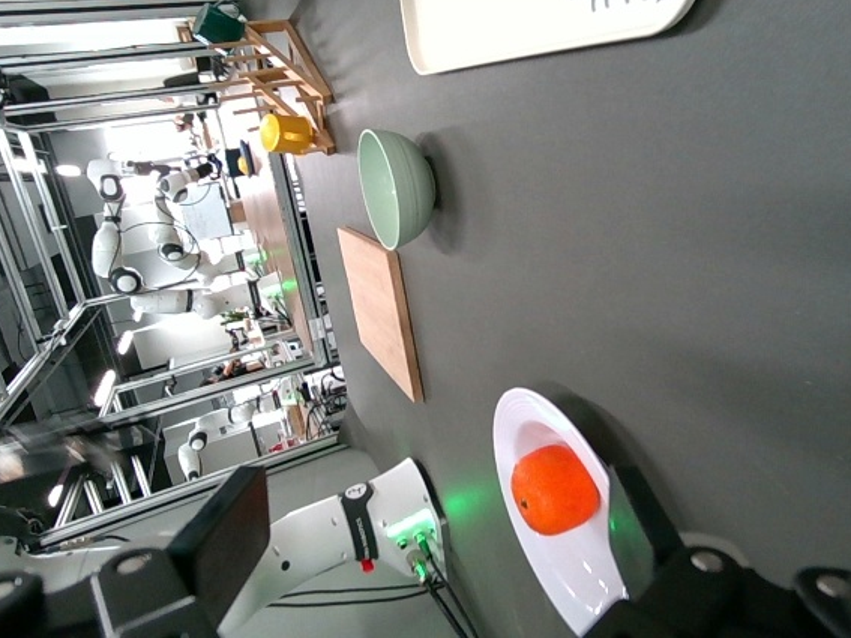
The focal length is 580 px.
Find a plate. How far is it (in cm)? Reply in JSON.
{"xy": [580, 596], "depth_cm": 47.7}
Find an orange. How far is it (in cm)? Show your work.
Position in the image: (556, 488)
Edge pixels: (534, 450), (573, 528)
Size in pixels = sqrt((573 - 534)**2 + (528 - 450)**2) = 87 px
True size ~ 6.5 cm
Distance = focal length * true size / size in pixels = 580 * 6.5 / 87 = 43.3 cm
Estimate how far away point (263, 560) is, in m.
0.89
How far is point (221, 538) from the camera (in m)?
0.12
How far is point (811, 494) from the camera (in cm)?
27.9
